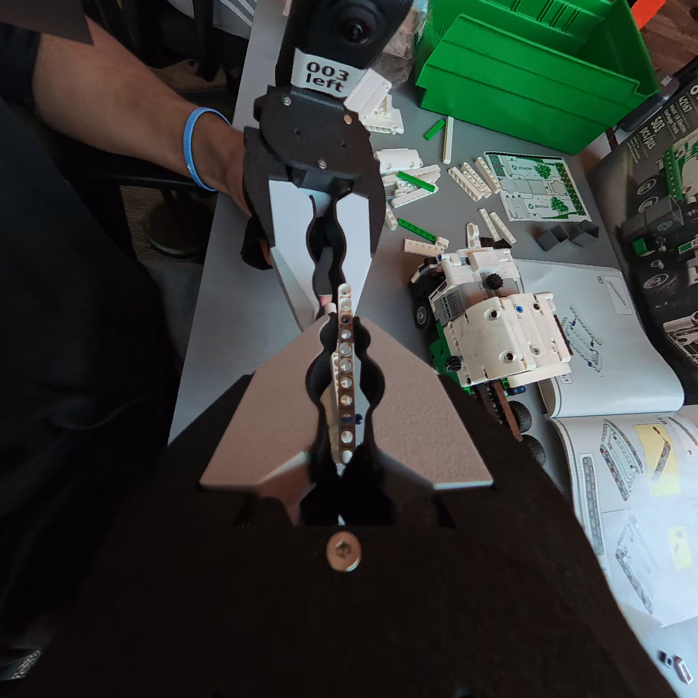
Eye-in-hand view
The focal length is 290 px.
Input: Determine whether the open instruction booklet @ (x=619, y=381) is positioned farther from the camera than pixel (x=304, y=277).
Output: yep
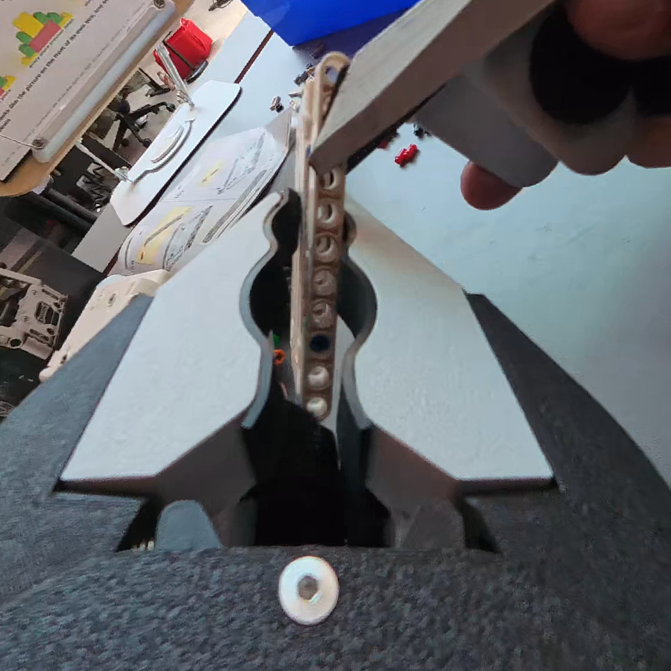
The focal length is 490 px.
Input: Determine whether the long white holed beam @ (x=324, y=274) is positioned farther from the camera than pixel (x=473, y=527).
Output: yep
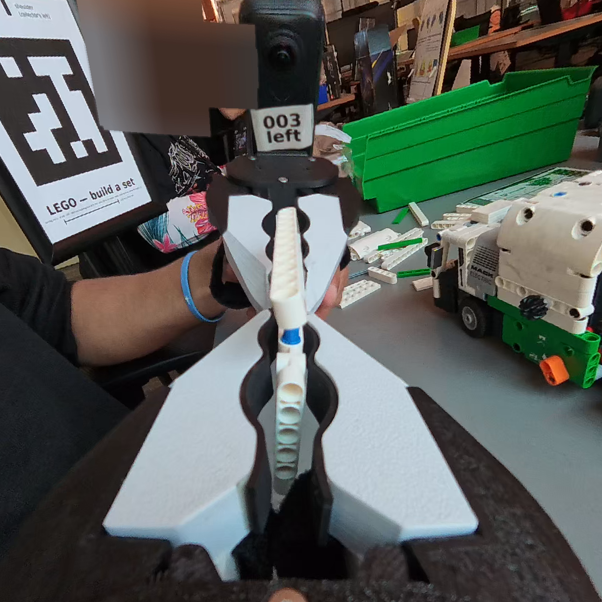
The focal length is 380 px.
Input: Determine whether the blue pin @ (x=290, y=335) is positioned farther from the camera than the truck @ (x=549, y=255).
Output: nope
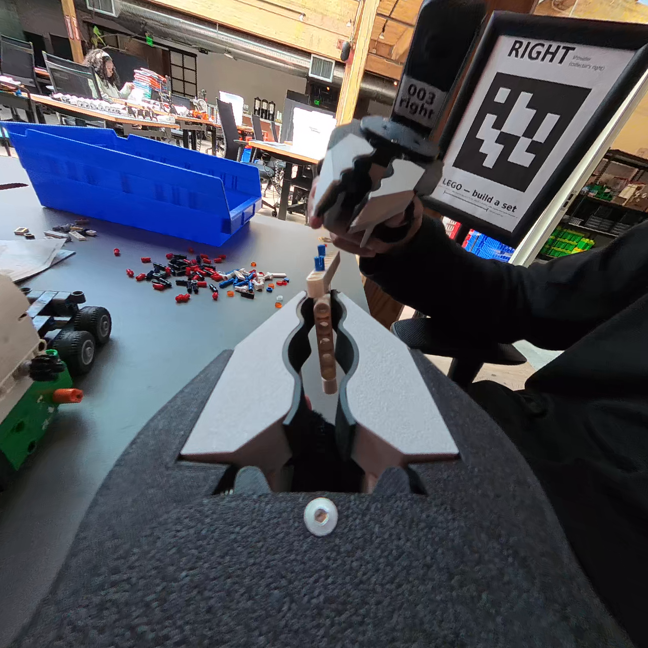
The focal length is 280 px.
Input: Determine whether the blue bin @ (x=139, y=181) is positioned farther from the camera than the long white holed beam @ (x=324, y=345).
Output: yep
